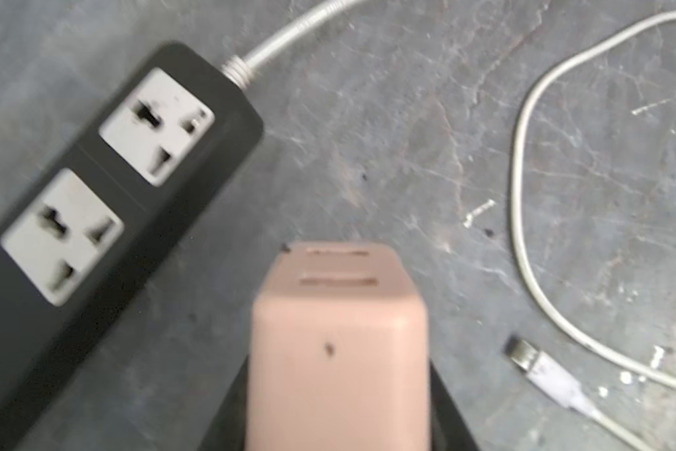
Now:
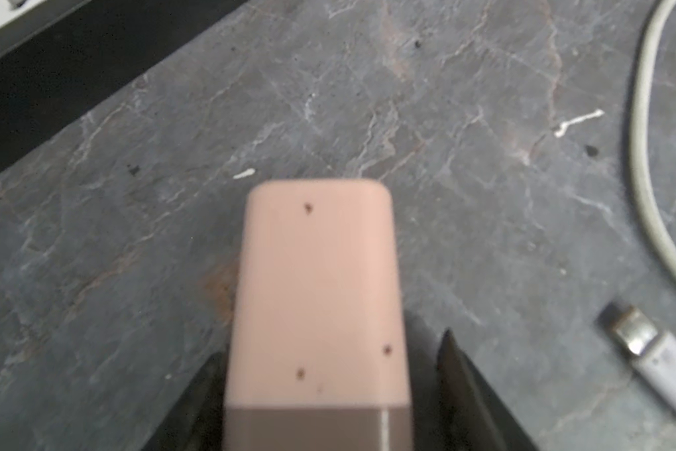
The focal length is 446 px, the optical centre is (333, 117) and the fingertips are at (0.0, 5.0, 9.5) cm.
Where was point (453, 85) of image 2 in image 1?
[393, 203]
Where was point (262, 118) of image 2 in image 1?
[269, 259]
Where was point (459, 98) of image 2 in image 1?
[398, 212]
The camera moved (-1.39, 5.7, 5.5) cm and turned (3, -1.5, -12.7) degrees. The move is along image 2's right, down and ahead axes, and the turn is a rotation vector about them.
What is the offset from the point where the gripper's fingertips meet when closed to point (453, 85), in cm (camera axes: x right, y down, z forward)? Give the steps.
Match in image 1: (393, 203)
Lens distortion: small
Corrected for the turn = (393, 203) rotated by (-3, 1.5, 12.7) degrees = (382, 240)
Disparity in y = 240 - 85 = 155 px
Pixels from centre = 240 - 117 = 123 px
Depth = (focal length × move down - pixels from centre × move ahead) / disparity = (446 × 5.7 - 123 × 5.5) / 155 = (2542.2 - 676.5) / 155 = 1865.7 / 155 = 12.0 cm
Right of the camera = (x - centre x) × depth / focal length = (453 - 333) × 12.0 / 446 = 3.2 cm
Down from the camera = (y - centre y) × depth / focal length = (85 - 117) × 12.0 / 446 = -0.9 cm
From the fingertips = (right, down, depth) - fingertips = (3.2, -0.9, 12.0) - (0.0, 5.0, 9.5) = (3.2, -5.9, 2.5) cm
Would closing now pinch that exact spot? no
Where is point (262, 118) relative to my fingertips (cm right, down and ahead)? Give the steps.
Match in image 1: (269, 259)
Lens distortion: small, but non-square pixels can throw off triangulation
Estimated depth ≈ 12.6 cm
Right of the camera = (x - centre x) × depth / focal length = (262 - 333) × 12.6 / 446 = -2.0 cm
Down from the camera = (y - centre y) × depth / focal length = (118 - 117) × 12.6 / 446 = 0.0 cm
From the fingertips = (right, down, depth) - fingertips = (-2.0, 0.0, 12.6) - (0.0, 5.0, 9.5) = (-2.0, -5.0, 3.1) cm
Would closing now pinch that exact spot? no
